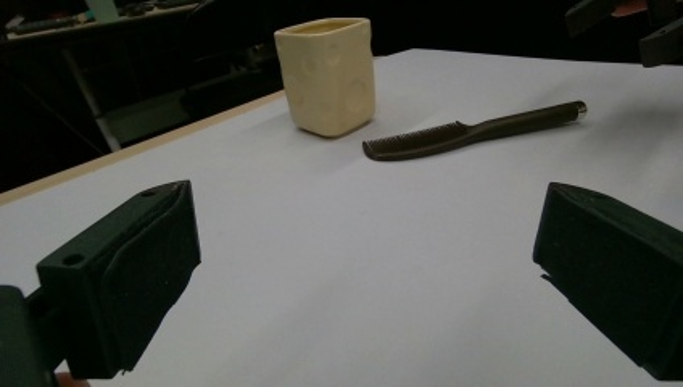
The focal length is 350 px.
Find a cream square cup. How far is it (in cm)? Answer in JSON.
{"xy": [322, 45], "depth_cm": 33.2}
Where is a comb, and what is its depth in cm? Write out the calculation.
Pixel: (435, 141)
Edges: (368, 154), (585, 107)
Size in the image = sqrt((585 - 368)^2 + (154 - 107)^2) = 222 px
True size ≈ 21.8 cm
Distance from the camera = focal length * true size / size in the image = 350 * 21.8 / 222 = 34.4 cm
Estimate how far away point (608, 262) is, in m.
0.071
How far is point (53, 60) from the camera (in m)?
1.310
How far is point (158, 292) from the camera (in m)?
0.075
